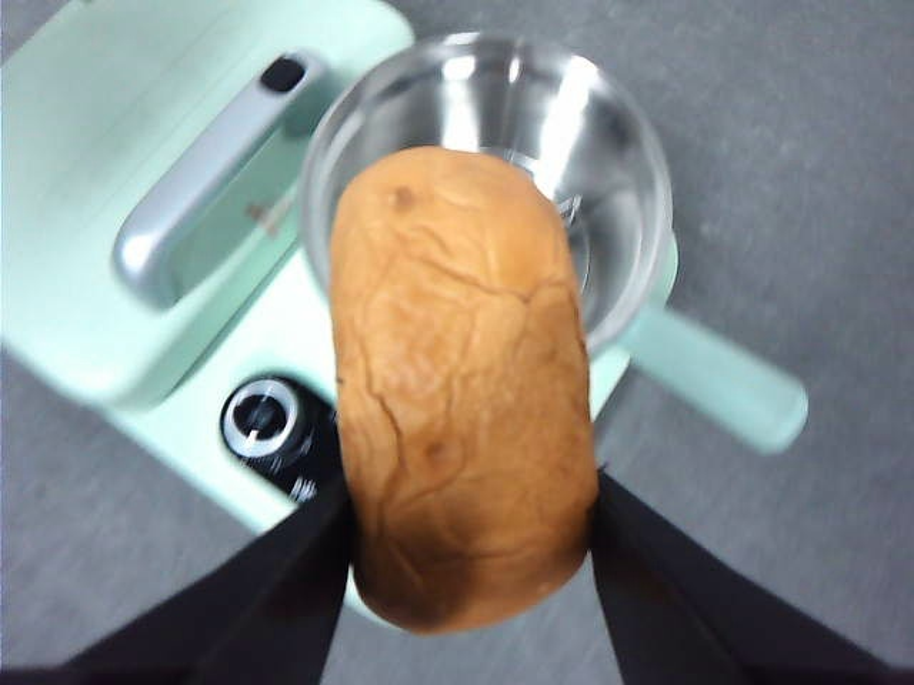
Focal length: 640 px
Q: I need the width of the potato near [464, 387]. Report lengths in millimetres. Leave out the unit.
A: 43
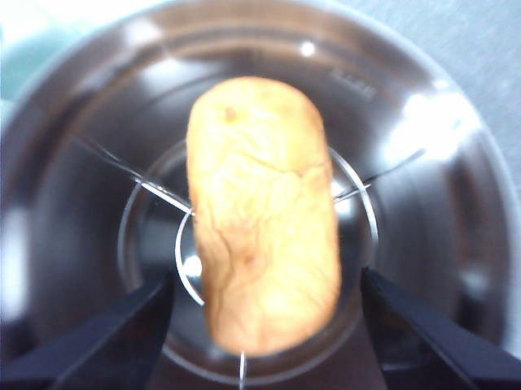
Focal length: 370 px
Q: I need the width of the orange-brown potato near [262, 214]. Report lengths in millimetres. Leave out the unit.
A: 44
